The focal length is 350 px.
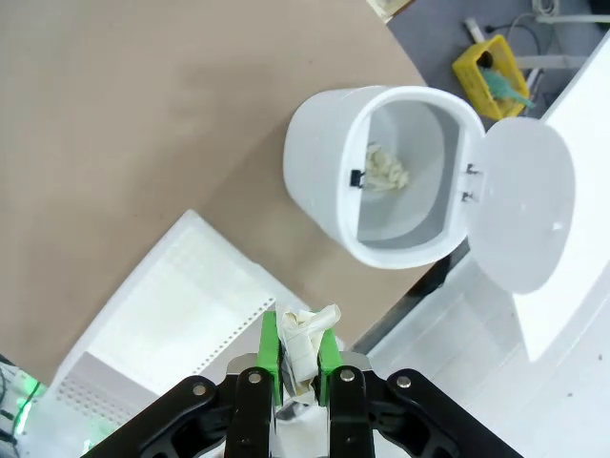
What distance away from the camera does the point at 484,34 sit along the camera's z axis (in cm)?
131.3

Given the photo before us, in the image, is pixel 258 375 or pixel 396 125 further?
pixel 396 125

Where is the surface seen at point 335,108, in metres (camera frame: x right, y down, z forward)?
(0.022, -0.093, 0.238)

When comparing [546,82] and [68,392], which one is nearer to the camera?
[68,392]

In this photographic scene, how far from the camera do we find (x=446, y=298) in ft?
5.15

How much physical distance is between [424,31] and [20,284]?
60.91 inches

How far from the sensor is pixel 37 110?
238 millimetres

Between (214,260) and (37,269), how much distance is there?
0.651 ft

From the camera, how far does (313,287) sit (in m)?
0.40

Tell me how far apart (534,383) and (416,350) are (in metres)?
0.59

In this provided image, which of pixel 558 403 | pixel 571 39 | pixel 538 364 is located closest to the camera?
pixel 558 403

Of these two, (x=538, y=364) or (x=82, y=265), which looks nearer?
(x=82, y=265)

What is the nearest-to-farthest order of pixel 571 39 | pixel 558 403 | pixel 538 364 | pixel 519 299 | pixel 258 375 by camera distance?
pixel 258 375, pixel 519 299, pixel 558 403, pixel 538 364, pixel 571 39

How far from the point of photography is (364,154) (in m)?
0.22

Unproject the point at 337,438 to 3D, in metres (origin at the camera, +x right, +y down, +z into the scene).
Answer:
(0.008, 0.049, 0.076)

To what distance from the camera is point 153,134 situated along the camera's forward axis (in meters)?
0.29

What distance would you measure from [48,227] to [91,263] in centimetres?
6.0

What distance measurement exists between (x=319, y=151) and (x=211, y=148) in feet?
0.40

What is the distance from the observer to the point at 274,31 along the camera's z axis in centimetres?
28.8

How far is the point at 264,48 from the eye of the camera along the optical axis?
291mm

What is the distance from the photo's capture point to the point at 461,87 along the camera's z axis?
136.9 centimetres

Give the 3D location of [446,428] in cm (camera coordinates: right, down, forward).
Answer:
(3.7, 5.0, 7.7)

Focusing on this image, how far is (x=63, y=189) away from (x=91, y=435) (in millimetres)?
355
